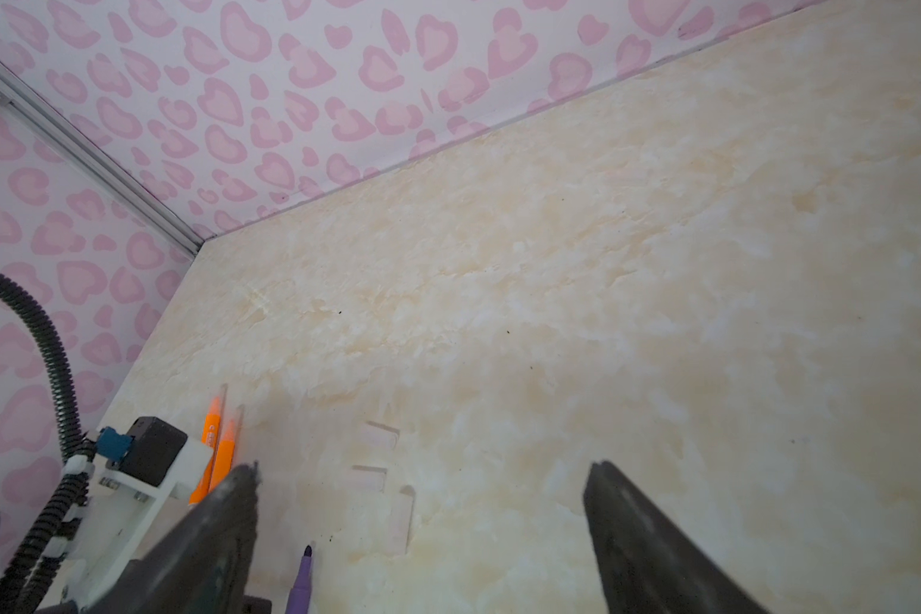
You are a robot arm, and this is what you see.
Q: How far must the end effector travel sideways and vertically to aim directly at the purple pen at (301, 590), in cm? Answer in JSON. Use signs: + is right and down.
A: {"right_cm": -9.0, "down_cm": 25.7}
